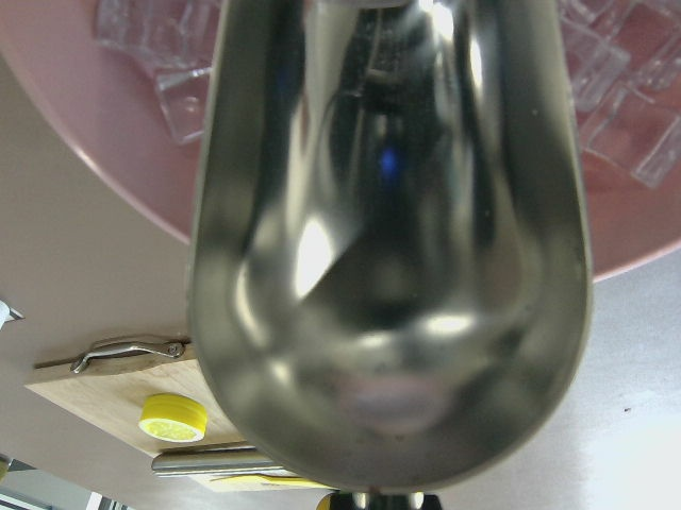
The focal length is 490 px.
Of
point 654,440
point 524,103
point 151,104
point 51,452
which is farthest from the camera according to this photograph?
point 51,452

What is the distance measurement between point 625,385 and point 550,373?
0.346 meters

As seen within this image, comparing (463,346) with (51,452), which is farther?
(51,452)

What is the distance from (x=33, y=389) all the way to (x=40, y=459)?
307 mm

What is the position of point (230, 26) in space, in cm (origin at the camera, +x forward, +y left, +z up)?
(11.5, 2.6, 5.3)

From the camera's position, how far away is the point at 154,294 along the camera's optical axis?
357 mm

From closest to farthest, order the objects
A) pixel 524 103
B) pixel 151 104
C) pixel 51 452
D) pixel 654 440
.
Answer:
pixel 524 103
pixel 151 104
pixel 654 440
pixel 51 452

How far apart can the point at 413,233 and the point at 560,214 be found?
3.8 centimetres

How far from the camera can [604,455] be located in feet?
1.725

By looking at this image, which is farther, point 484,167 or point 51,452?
point 51,452

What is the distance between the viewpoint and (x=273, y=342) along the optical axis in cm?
12.7

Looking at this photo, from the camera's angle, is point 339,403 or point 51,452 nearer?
point 339,403

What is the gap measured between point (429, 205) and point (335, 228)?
0.98 inches

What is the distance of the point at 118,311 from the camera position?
1.241 ft

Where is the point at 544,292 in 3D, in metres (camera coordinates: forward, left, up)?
(0.128, -0.053, -0.010)

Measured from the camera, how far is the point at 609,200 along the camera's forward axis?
16.2cm

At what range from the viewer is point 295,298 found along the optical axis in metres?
0.127

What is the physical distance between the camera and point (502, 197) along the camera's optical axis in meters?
0.127

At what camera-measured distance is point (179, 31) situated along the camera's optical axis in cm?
14.6

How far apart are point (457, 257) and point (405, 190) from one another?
0.022 meters

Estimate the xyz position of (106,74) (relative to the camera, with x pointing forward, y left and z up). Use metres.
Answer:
(0.139, 0.066, 0.051)

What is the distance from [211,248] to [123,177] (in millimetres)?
41

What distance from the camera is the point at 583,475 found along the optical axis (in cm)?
57.7
